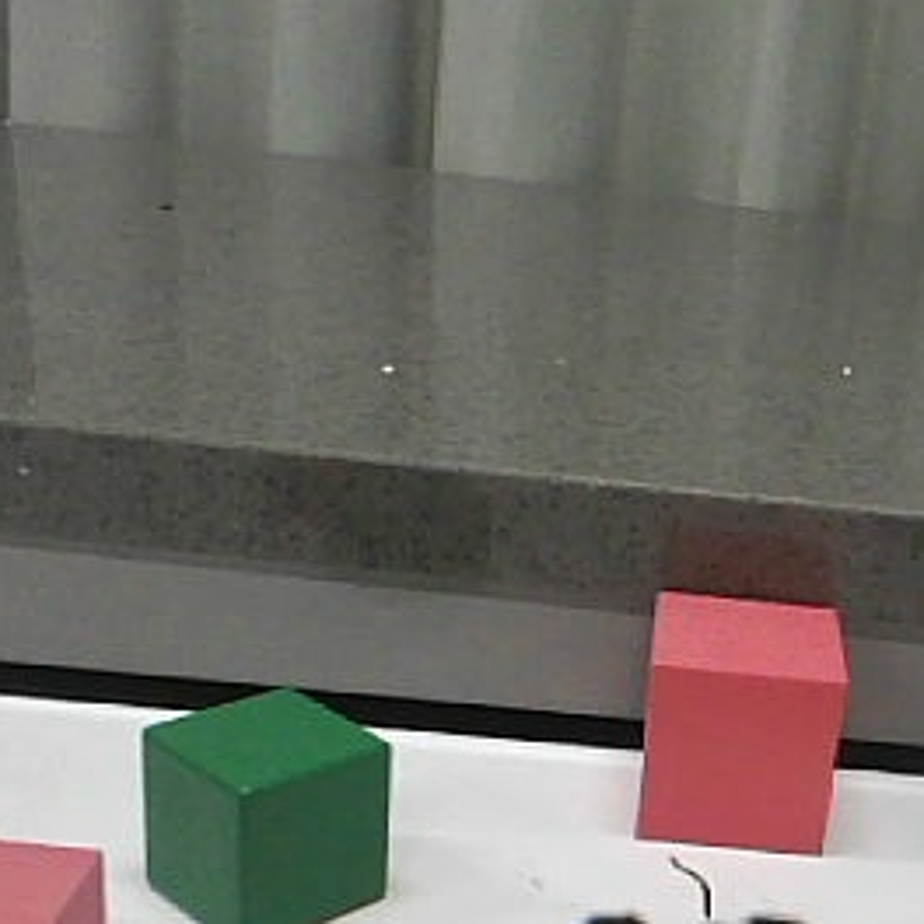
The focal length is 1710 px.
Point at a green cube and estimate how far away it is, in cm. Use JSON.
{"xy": [264, 789], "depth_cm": 44.3}
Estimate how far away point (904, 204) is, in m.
1.14
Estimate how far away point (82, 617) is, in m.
0.58
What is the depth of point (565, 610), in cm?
57.9
